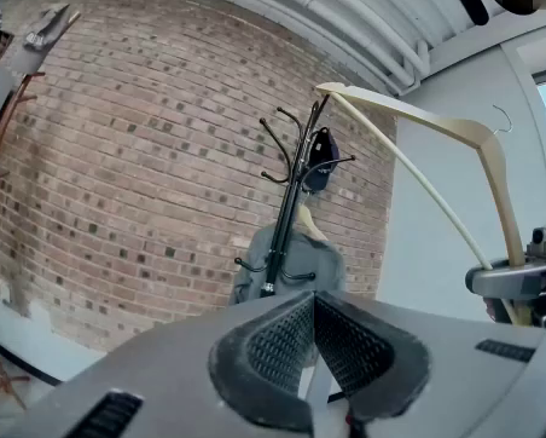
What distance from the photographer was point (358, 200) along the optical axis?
112.0cm

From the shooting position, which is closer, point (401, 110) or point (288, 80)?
point (401, 110)

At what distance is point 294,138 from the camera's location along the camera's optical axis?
3.183 ft

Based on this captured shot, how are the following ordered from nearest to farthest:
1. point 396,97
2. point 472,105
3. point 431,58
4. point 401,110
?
point 401,110 → point 472,105 → point 431,58 → point 396,97

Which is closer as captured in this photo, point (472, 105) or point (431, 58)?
point (472, 105)

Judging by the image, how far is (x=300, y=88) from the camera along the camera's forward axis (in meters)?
0.972

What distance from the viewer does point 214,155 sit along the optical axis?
2.783 ft

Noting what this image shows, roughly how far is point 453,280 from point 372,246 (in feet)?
1.901

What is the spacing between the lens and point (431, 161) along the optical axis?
953 mm

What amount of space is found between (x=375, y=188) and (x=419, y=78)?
1003 millimetres

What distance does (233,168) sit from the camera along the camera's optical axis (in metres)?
0.878

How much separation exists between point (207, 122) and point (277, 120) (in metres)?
0.372

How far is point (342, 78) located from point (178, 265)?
5.250ft

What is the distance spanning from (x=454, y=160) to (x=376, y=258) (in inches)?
35.44

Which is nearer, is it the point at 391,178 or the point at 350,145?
the point at 350,145

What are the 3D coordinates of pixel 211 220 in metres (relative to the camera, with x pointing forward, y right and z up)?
(0.855, -0.283, -0.010)

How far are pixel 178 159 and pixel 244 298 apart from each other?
69.0cm

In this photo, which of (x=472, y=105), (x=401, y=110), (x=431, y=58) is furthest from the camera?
(x=431, y=58)

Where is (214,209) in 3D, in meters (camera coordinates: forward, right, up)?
(0.857, -0.273, 0.040)

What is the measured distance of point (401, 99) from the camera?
47.49 inches

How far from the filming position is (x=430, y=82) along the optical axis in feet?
3.077

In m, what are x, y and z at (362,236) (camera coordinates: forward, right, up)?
(1.137, 0.603, -0.129)

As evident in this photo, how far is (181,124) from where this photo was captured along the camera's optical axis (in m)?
0.794
